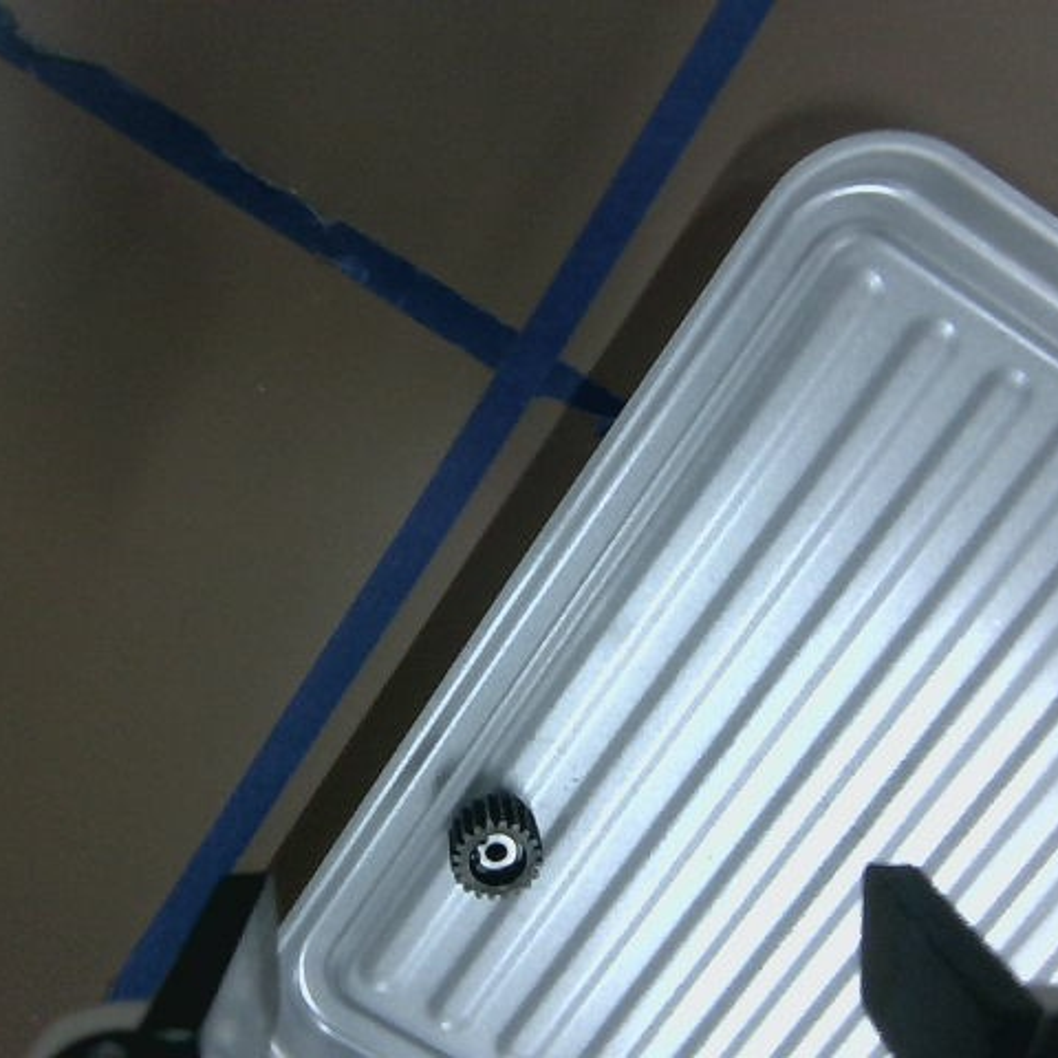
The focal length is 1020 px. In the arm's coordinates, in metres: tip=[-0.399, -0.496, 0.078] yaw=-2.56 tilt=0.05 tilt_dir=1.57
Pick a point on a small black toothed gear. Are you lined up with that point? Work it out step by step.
Small black toothed gear: at (494, 836)
Spot straight below the gripper: (549, 729)
Offset right in the picture ≈ -0.013 m
Offset up in the picture ≈ -0.022 m
Picture right, in the arm's axes = (cos(yaw), sin(yaw)) = (cos(-2.56), sin(-2.56)) = (-0.836, -0.549)
Picture up, in the arm's axes = (-sin(yaw), cos(yaw)) = (0.549, -0.836)
Move = offset right × picture right + offset up × picture up = -0.013 × (-0.836, -0.549) + (-0.022) × (0.549, -0.836) = (-0.001, 0.026) m
Target = tip + move = (-0.399, -0.496) + (-0.001, 0.026) = (-0.400, -0.470) m
Length of the move = √((-0.001)² + 0.026²) = 0.026 m
Lined up (within 0.02 m)? 0.026 ≥ 0.02, so no
